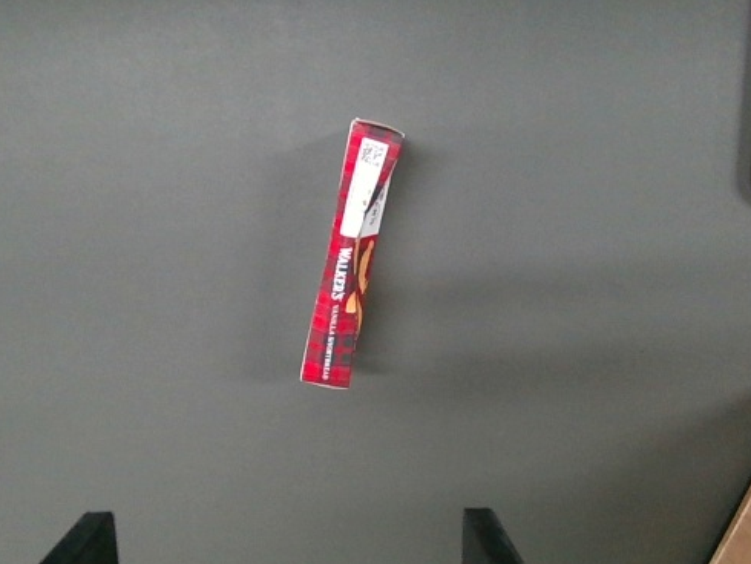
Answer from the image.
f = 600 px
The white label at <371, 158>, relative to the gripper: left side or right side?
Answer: Right
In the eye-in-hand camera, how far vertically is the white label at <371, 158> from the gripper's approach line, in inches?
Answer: 5.0 inches up
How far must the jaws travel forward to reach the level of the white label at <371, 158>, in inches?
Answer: Around 11.7 inches
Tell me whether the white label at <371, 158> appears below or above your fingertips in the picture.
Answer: Above
